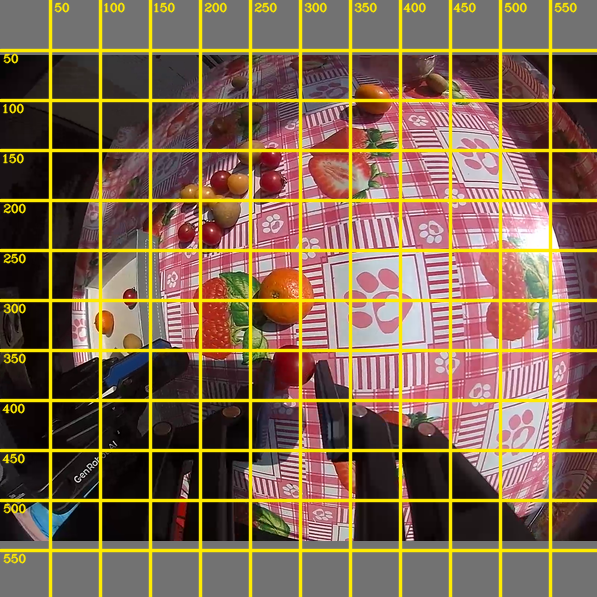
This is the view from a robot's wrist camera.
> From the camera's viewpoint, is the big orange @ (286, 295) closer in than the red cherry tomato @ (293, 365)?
no
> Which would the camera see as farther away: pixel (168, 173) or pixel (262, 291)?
pixel (168, 173)
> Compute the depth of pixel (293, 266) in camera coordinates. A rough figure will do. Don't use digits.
eighteen centimetres
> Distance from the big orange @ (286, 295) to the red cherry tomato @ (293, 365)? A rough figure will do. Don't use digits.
five centimetres
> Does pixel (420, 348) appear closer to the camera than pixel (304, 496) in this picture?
yes
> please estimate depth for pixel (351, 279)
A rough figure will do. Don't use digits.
sixteen centimetres
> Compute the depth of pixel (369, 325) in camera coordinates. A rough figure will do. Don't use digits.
fifteen centimetres
